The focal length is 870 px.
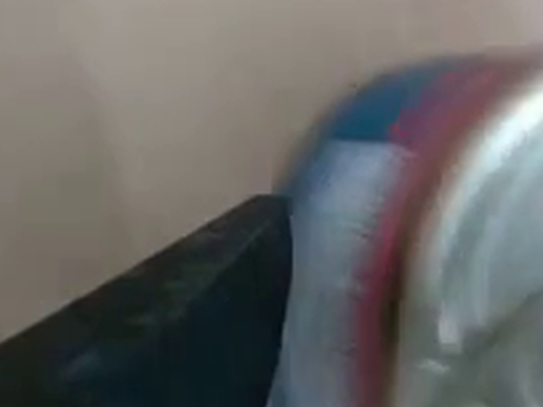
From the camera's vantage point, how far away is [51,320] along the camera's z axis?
0.261ft

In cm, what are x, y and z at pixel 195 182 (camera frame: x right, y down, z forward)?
(-1.1, -0.4, 14.0)

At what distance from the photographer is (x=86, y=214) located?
0.132 metres

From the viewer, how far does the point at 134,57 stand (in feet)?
0.434

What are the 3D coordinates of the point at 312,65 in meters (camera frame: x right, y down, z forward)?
(0.007, -0.023, 0.147)

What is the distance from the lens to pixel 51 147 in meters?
0.128

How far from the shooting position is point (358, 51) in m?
0.151

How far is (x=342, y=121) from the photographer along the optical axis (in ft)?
0.476

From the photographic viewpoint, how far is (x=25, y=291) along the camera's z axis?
5.10 inches

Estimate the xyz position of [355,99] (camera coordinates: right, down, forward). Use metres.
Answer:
(0.015, -0.018, 0.149)

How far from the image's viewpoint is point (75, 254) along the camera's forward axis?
0.132 m

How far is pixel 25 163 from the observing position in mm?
127

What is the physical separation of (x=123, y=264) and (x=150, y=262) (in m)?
0.047

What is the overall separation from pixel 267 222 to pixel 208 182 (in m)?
0.043
